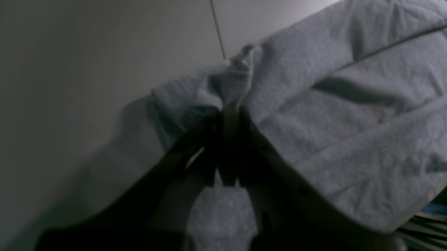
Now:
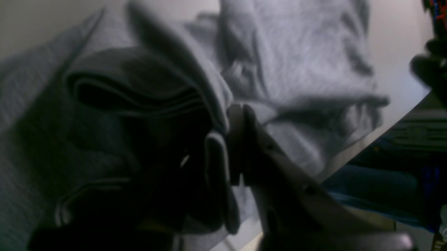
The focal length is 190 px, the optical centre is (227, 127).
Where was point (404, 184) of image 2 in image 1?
out of view
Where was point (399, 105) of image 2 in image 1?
out of view
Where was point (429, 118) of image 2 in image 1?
out of view
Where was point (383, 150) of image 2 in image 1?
out of view
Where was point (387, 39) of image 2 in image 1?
out of view
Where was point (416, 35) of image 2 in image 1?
out of view
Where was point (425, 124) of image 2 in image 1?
out of view
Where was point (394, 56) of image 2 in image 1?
out of view
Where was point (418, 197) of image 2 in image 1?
out of view
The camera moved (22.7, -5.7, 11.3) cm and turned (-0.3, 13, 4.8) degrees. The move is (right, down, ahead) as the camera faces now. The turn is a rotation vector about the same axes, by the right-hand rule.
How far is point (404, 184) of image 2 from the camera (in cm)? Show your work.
Same point in image 1: out of view, so can't triangulate
Estimated depth ~ 67.6 cm
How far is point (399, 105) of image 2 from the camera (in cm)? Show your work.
Same point in image 1: out of view, so can't triangulate
Estimated depth ~ 34.5 cm
